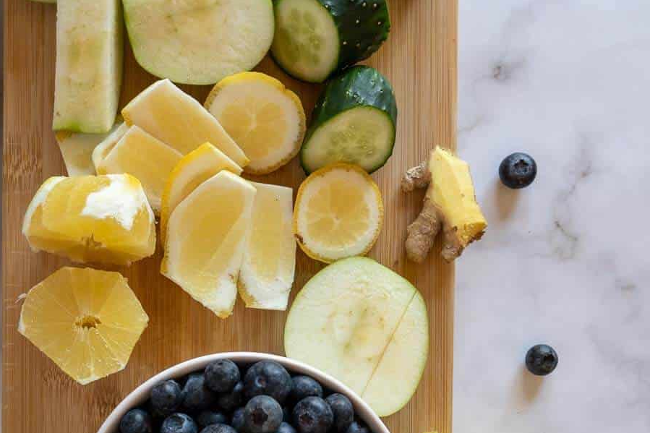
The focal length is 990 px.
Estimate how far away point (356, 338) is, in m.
0.463
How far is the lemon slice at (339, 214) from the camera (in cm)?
46.5
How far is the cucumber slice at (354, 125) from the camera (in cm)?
45.6
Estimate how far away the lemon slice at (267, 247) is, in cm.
46.6
